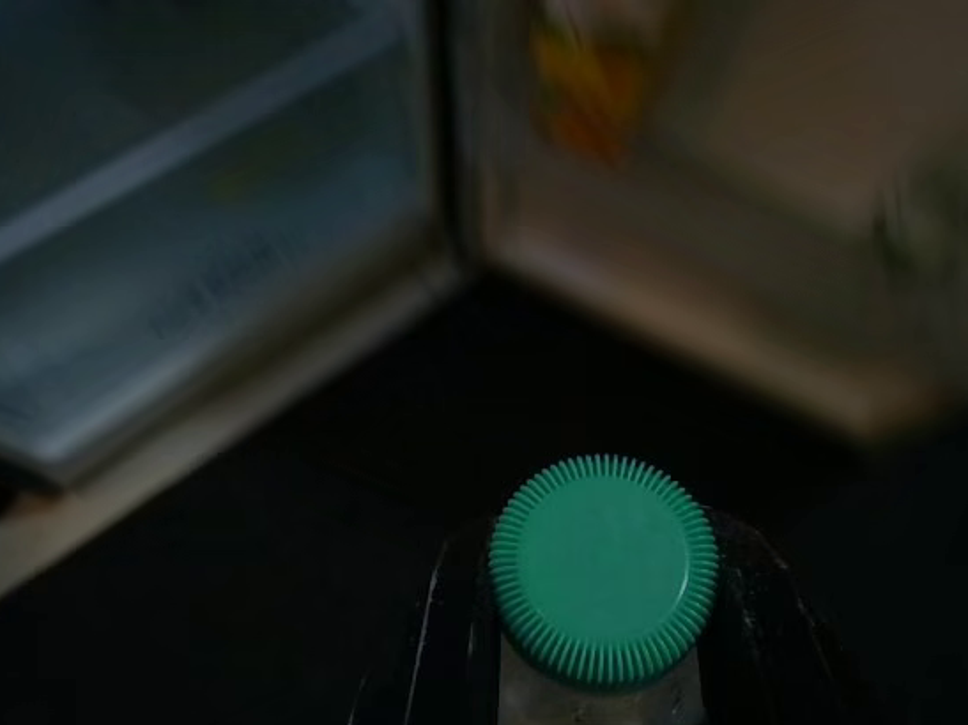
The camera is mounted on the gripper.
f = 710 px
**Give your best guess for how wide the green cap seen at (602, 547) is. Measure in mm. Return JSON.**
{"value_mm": 26}

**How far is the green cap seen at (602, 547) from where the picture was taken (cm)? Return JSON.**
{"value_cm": 8.4}

